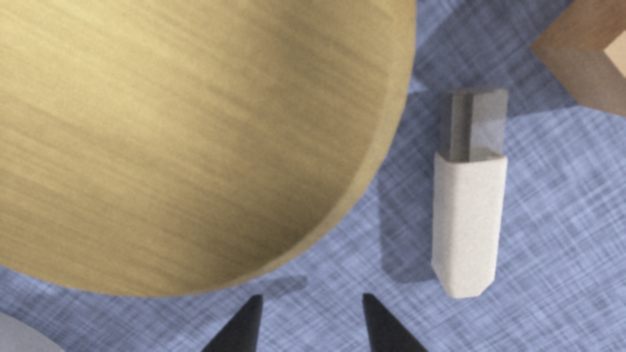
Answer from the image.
1. How far back from the lens is the plug at (x=469, y=188)?
about 76 millimeters
2. How far back from the lens is the can at (x=190, y=134)?
about 46 millimeters
3. How far back from the lens is the spot at pixel (x=527, y=198)?
about 91 millimeters
4. How far back from the lens is the spot at pixel (x=162, y=344)?
about 109 millimeters
5. How far back from the lens is the spot at pixel (x=528, y=277)?
about 101 millimeters
6. How far back from the lens is the spot at pixel (x=511, y=276)?
about 101 millimeters
7. distance camera the spot at pixel (x=344, y=257)
about 97 millimeters
8. Need the farther of the spot at pixel (x=471, y=2) and the spot at pixel (x=22, y=82) from the camera.
the spot at pixel (x=471, y=2)
